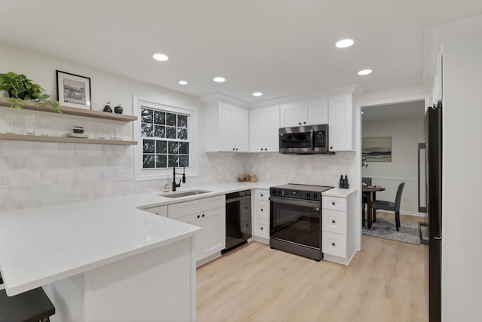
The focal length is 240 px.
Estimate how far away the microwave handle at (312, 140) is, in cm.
360.4
